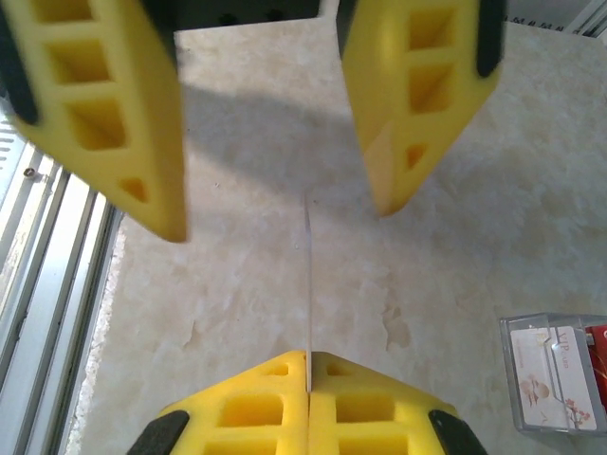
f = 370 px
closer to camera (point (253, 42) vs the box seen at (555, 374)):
the box seen at (555, 374)
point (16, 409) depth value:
286 mm
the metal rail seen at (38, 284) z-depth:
325 mm
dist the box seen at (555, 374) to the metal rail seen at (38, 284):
471 mm
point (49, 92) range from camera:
73 mm
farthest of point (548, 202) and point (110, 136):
point (548, 202)
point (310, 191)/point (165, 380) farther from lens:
point (310, 191)
